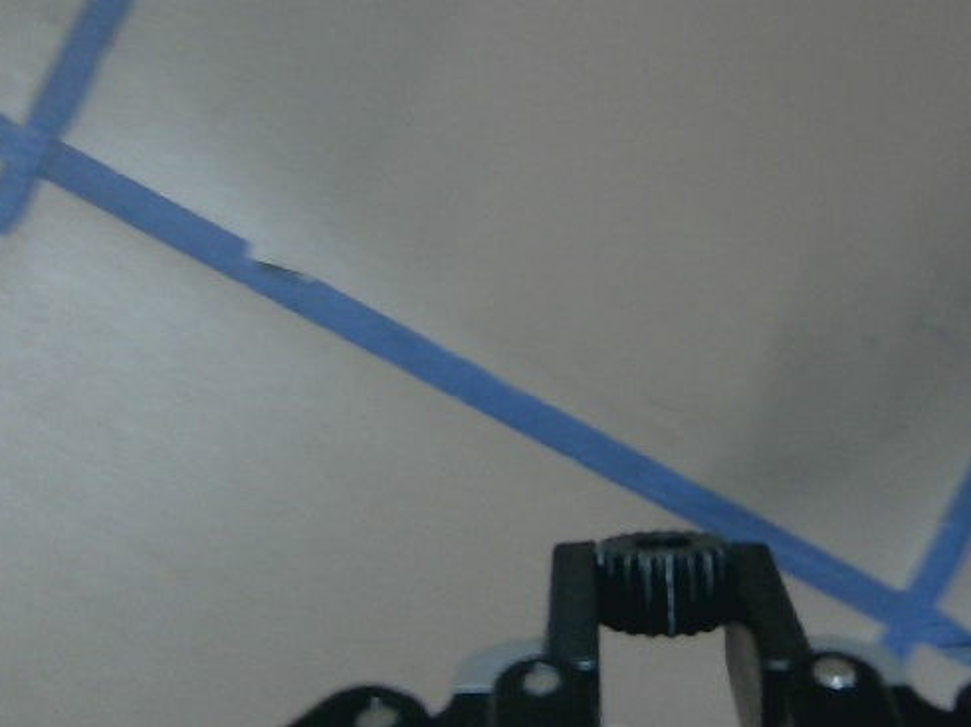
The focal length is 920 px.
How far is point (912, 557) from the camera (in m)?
0.24
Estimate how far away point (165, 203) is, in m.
0.22
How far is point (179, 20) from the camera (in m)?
0.22
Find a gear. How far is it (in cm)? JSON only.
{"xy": [664, 577], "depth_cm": 14.3}
